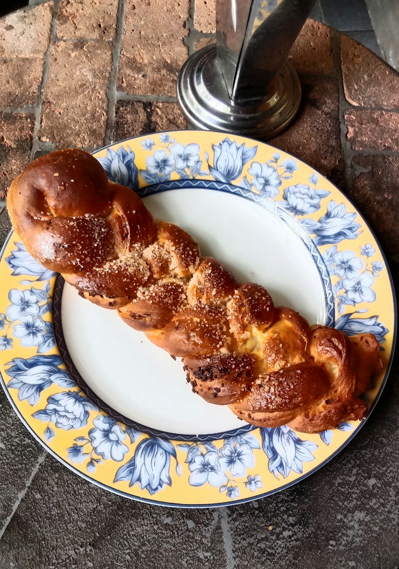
> How far does the candlestick base lie from the point of view of this shot? A rough figure will do. Reply in plain English.
Around 45 cm.
> Does the spot at pixel (151,247) lie farther from the camera than the spot at pixel (93,37)? Answer yes or no.
no
> Give me the range from the camera to the spot at pixel (277,220). A rough figure will do. Reply in plain English.
I'd say 43 cm.
